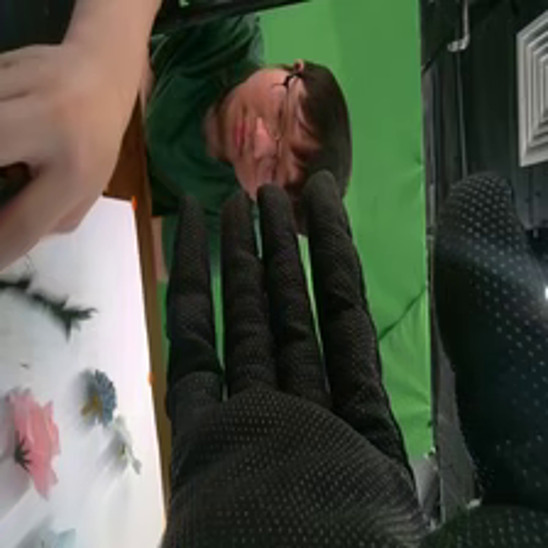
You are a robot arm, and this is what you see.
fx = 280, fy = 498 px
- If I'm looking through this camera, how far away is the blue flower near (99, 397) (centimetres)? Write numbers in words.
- Twenty-eight centimetres.
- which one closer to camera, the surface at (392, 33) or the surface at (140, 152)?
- The surface at (140, 152).
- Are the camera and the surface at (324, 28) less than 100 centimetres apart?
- No.
